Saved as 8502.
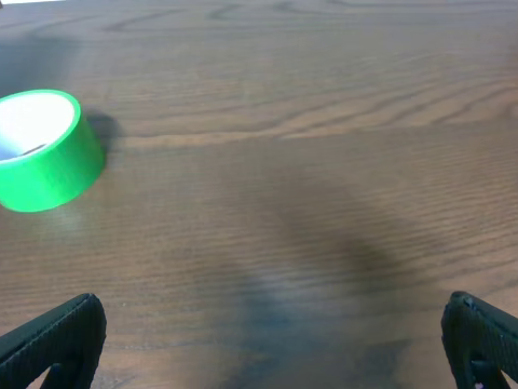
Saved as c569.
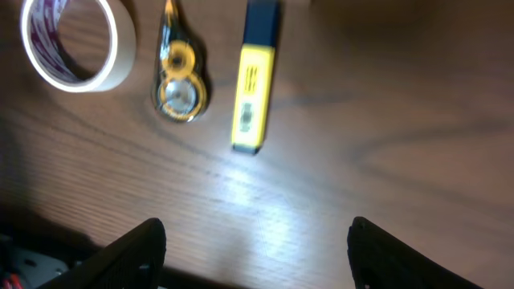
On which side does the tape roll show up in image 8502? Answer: left
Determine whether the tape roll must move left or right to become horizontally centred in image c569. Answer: right
